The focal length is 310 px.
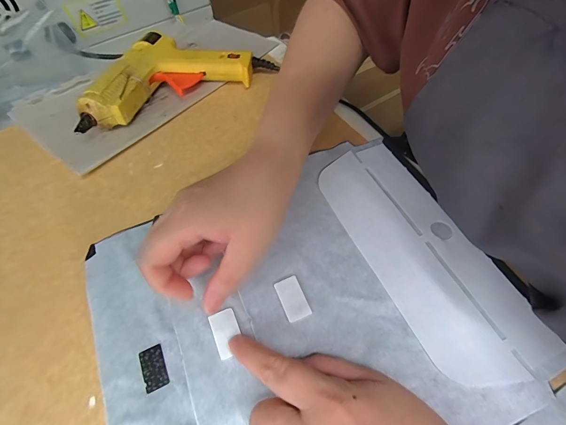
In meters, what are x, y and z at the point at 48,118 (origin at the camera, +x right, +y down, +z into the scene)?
(-0.279, -0.112, 0.373)

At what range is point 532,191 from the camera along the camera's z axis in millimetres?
177

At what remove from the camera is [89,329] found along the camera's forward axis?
0.24m

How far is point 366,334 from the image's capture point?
8.88 inches

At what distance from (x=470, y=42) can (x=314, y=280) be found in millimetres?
193

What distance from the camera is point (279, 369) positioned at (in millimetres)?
184

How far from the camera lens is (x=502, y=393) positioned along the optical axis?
20.2 centimetres

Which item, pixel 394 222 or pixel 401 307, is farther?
pixel 394 222

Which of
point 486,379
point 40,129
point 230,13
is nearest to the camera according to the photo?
point 486,379

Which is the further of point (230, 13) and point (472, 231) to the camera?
point (230, 13)

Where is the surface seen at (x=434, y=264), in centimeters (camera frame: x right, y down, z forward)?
(12.2, 4.2, 25.1)

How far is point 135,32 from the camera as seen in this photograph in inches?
21.97

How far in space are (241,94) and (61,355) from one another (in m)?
0.32

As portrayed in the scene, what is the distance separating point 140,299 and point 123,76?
0.25 m

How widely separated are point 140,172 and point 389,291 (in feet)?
0.87

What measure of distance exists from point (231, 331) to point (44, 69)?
55.2 cm

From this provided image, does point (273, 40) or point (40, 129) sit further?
point (273, 40)

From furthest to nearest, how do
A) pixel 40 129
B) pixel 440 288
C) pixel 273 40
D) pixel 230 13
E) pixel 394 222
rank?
pixel 230 13
pixel 273 40
pixel 40 129
pixel 394 222
pixel 440 288

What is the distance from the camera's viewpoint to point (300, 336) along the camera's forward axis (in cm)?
22.9

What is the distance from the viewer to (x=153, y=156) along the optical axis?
336mm

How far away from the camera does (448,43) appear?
0.21 metres

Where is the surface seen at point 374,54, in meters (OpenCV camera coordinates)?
(0.091, -0.158, 0.313)
